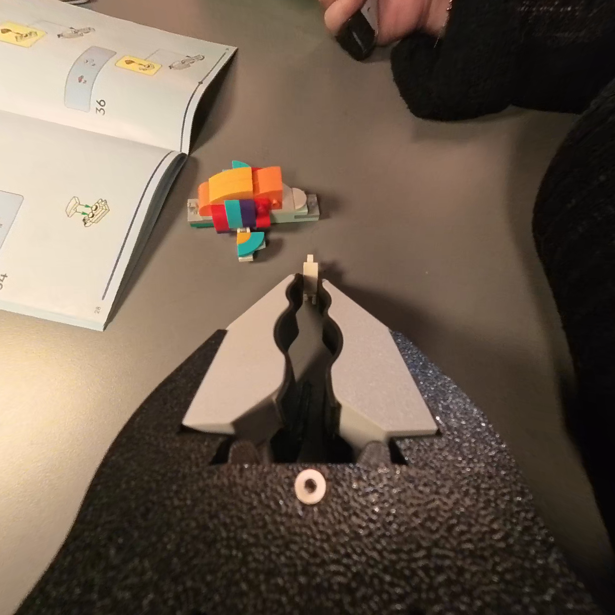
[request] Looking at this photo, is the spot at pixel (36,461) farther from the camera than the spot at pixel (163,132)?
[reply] No
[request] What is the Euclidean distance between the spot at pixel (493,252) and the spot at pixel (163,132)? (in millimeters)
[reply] That's roughly 238 mm.
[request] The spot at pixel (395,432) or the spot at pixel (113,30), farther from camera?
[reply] Looks like the spot at pixel (113,30).
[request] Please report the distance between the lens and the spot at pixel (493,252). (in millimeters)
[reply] That's 174 mm.
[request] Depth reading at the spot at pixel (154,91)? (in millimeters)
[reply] Around 176 mm.
